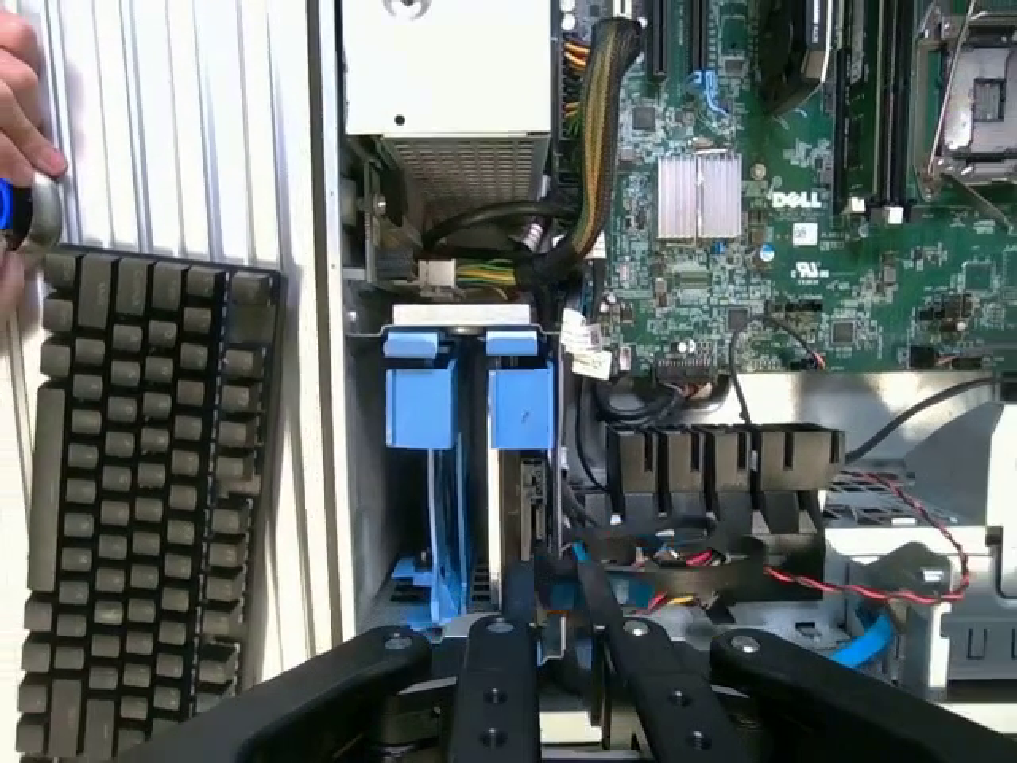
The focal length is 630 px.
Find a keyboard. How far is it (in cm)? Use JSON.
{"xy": [145, 479], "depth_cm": 33.5}
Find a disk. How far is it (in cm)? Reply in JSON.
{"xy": [523, 410], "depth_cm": 20.6}
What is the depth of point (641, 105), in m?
0.329
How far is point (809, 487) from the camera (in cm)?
27.3
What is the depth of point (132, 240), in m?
0.358
